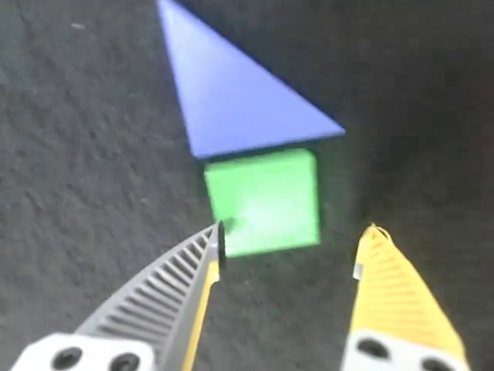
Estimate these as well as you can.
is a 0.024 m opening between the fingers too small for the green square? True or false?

true

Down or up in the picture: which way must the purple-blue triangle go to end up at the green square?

down

